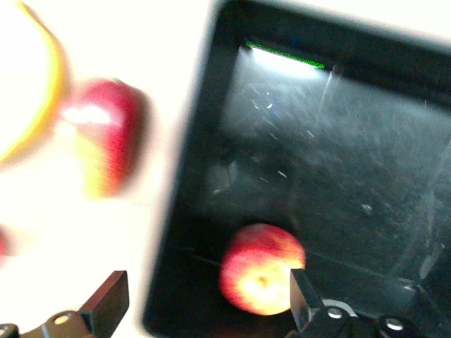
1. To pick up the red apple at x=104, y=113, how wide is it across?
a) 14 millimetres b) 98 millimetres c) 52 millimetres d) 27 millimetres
c
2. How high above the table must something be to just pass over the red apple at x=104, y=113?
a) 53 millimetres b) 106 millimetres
a
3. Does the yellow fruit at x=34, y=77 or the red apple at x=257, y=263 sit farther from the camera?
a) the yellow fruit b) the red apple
a
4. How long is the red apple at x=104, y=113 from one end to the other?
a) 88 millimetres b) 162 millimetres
a
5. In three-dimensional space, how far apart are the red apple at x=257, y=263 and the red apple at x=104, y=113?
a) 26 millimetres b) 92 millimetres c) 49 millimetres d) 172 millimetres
d
